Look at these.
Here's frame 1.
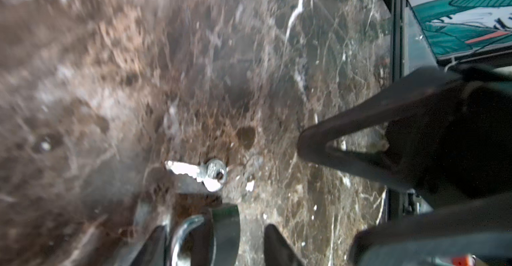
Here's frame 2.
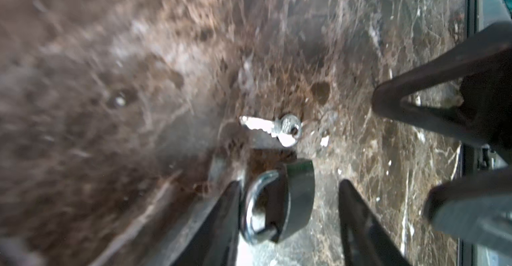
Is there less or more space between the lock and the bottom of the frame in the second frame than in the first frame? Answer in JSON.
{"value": "more"}

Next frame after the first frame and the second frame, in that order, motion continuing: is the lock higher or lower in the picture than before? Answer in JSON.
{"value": "higher"}

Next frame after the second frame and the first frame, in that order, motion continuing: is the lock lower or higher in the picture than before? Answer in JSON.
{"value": "lower"}

